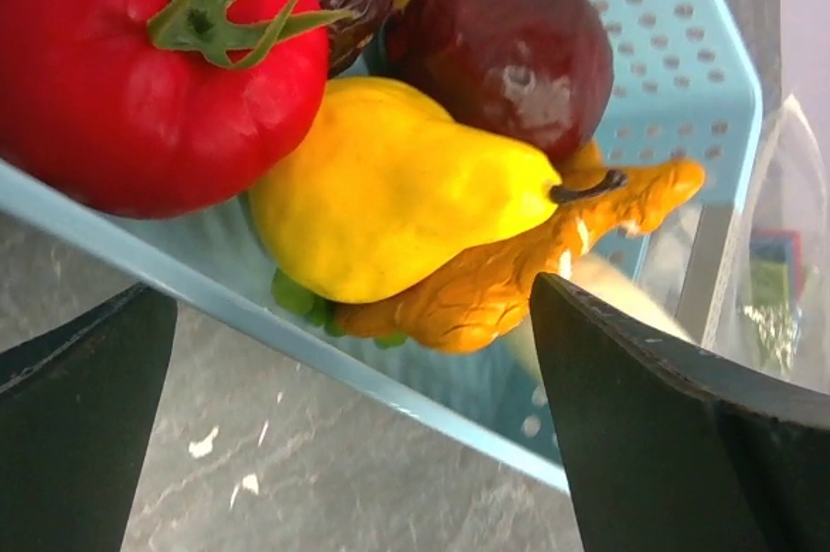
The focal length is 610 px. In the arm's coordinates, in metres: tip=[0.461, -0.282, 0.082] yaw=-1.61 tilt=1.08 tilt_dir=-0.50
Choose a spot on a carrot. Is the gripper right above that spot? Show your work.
Carrot: pixel (487, 283)
Where the gripper would land: (222, 276)
Offset right in the picture ≈ 0.037 m
Offset up in the picture ≈ 0.000 m
Picture right, in the arm's axes = (cos(yaw), sin(yaw)) = (cos(-1.61), sin(-1.61)) = (-0.039, -0.999)
Picture up, in the arm's axes = (-sin(yaw), cos(yaw)) = (0.999, -0.039)
Move = offset right × picture right + offset up × picture up = 0.037 × (-0.039, -0.999) + 0.000 × (0.999, -0.039) = (-0.001, -0.037) m
Target = tip + move = (0.461, -0.282) + (-0.001, -0.037) = (0.460, -0.319) m
Length of the move = √((-0.001)² + (-0.037)²) = 0.037 m
Lined up (within 0.02 m)? 0.037 ≥ 0.02, so no
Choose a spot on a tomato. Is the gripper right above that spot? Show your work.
Tomato: pixel (105, 43)
Where the gripper would land: (222, 276)
Offset right in the picture ≈ -0.060 m
Offset up in the picture ≈ 0.049 m
Picture right, in the arm's axes = (cos(yaw), sin(yaw)) = (cos(-1.61), sin(-1.61)) = (-0.039, -0.999)
Picture up, in the arm's axes = (-sin(yaw), cos(yaw)) = (0.999, -0.039)
Move = offset right × picture right + offset up × picture up = -0.060 × (-0.039, -0.999) + 0.049 × (0.999, -0.039) = (0.051, 0.058) m
Target = tip + move = (0.461, -0.282) + (0.051, 0.058) = (0.512, -0.224) m
Length of the move = √(0.051² + 0.058²) = 0.077 m
Lined up (within 0.02 m)? 0.077 ≥ 0.02, so no
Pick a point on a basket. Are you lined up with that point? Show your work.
Basket: pixel (657, 2)
Where the gripper would land: (222, 276)
Offset right in the picture ≈ 0.168 m
Offset up in the picture ≈ 0.112 m
Picture right, in the arm's axes = (cos(yaw), sin(yaw)) = (cos(-1.61), sin(-1.61)) = (-0.039, -0.999)
Picture up, in the arm's axes = (-sin(yaw), cos(yaw)) = (0.999, -0.039)
Move = offset right × picture right + offset up × picture up = 0.168 × (-0.039, -0.999) + 0.112 × (0.999, -0.039) = (0.105, -0.172) m
Target = tip + move = (0.461, -0.282) + (0.105, -0.172) = (0.566, -0.454) m
Length of the move = √(0.105² + (-0.172)²) = 0.202 m
Lined up (within 0.02 m)? 0.202 ≥ 0.02, so no
